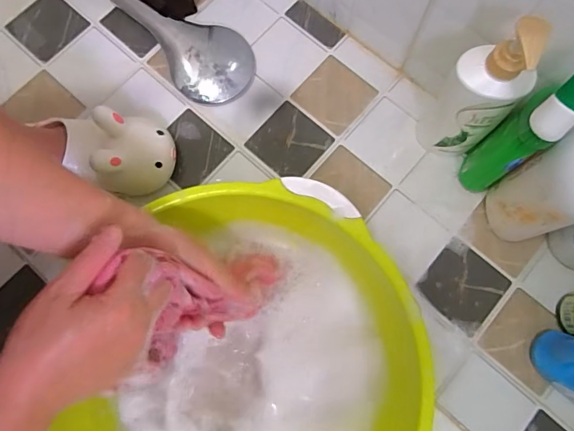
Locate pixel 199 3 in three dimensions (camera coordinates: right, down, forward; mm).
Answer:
(-139, -336, 689)

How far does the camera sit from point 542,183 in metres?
0.458

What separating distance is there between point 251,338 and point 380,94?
38.4 centimetres

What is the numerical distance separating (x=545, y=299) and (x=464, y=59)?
0.333m

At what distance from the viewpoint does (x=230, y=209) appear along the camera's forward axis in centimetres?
49.1

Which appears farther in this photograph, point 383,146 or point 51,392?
point 383,146

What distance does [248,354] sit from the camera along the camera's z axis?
0.526 meters

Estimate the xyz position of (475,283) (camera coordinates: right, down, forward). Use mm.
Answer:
(247, 89, 584)

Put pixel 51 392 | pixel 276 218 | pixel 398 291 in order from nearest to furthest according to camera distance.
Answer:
pixel 51 392 → pixel 398 291 → pixel 276 218

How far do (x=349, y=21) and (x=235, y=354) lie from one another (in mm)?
482

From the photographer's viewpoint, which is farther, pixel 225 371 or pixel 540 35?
pixel 225 371

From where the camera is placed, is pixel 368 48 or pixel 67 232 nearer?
pixel 67 232

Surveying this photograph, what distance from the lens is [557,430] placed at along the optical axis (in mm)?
545

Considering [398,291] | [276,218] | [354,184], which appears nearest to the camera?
[398,291]

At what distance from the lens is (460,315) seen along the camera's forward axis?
576 mm

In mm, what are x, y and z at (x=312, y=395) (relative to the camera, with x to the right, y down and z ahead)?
(29, 204, 516)

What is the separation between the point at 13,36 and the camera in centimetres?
67.9

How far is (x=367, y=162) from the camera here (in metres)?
0.618

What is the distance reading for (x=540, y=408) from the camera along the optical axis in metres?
0.552

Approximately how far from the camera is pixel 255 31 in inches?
26.22

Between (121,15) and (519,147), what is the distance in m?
0.589

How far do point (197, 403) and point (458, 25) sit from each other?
0.530 meters

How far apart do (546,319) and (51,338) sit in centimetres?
56.2
